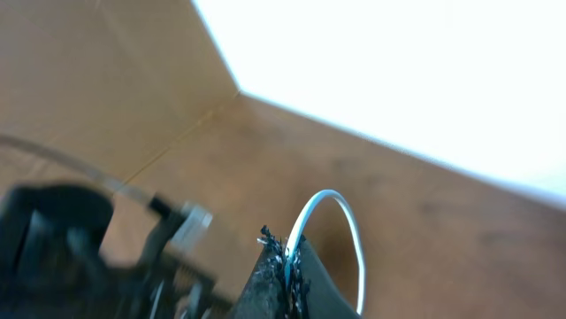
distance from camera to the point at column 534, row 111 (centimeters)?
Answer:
Measured from the camera, the point at column 534, row 111 is 35.6 centimetres away.
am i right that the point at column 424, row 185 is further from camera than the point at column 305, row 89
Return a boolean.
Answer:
false
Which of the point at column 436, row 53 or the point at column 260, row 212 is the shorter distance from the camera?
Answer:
In the depth comparison of the point at column 436, row 53 and the point at column 260, row 212, the closer one is the point at column 436, row 53.
